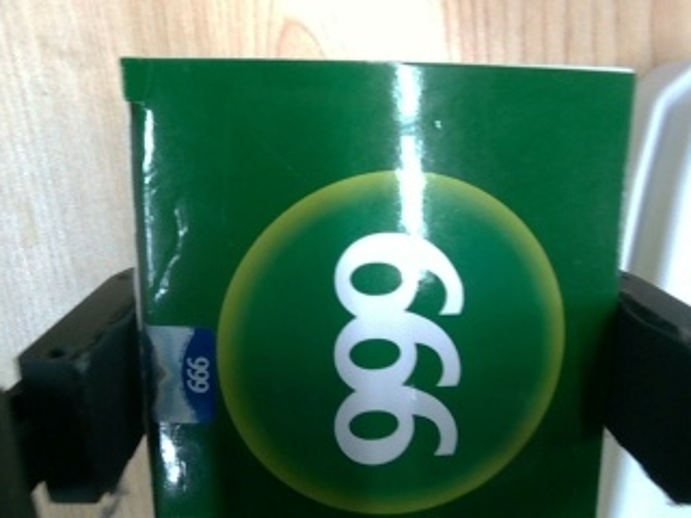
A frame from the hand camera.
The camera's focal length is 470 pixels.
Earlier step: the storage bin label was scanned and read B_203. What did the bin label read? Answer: B_203
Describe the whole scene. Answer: A glossy green box with a yellow-edged circle and white digits sits between two black gripper fingers. Under it is a light wood-grain surface, and a white object is partly visible at the right edge.
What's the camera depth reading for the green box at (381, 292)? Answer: It's about 0.062 metres away.
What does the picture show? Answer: A close-up view of a shiny green box marked 999 or 666 between the black fingers of a gripper, over a light wooden surface.
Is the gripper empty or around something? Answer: Around a box
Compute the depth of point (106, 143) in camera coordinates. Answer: About 0.132 metres.
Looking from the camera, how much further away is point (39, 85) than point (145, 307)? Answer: by 0.067 metres
